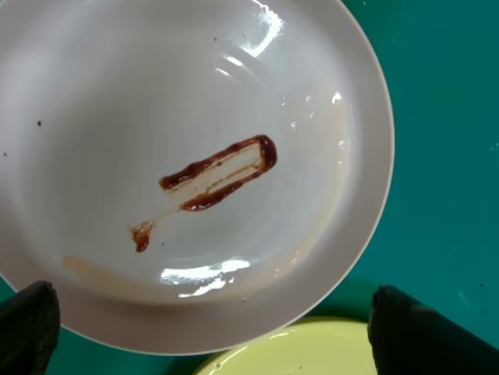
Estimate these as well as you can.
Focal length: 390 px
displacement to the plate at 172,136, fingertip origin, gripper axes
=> Left: 0.019 m; up: 0.007 m; forward: 0.093 m
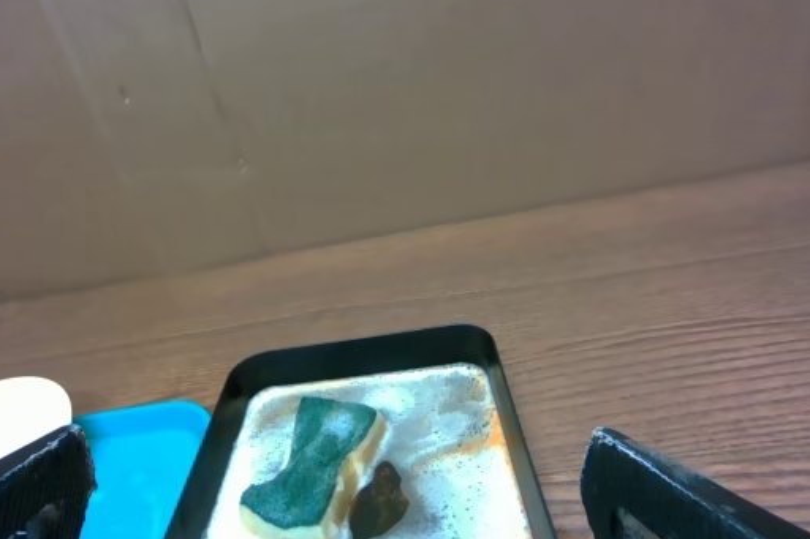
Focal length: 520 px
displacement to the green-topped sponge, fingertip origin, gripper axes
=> Left: 0.021 m; down: 0.151 m; forward: 0.116 m
